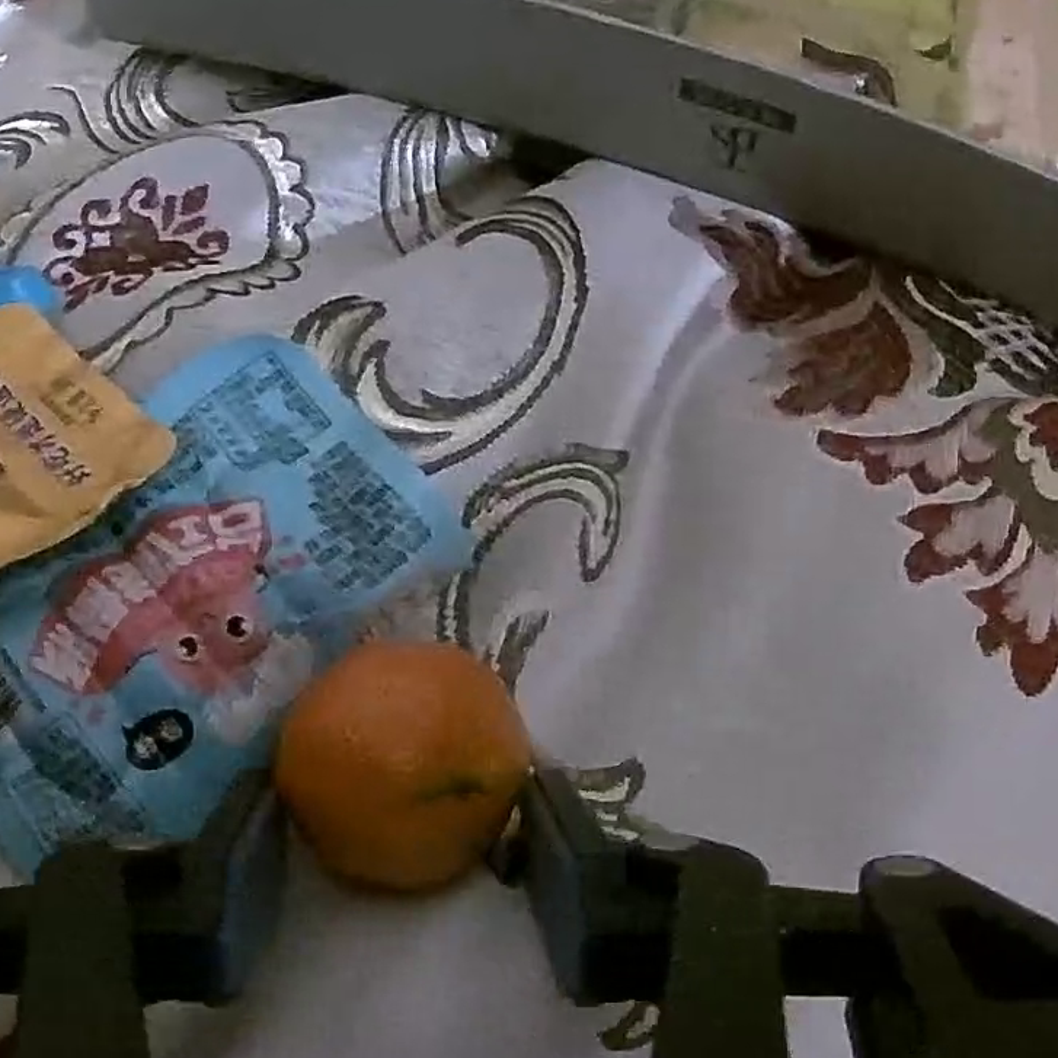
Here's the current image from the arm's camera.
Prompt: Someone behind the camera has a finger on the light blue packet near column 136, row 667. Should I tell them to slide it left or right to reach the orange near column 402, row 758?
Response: Right

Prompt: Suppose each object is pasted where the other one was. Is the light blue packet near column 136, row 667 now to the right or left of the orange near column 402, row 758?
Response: Right

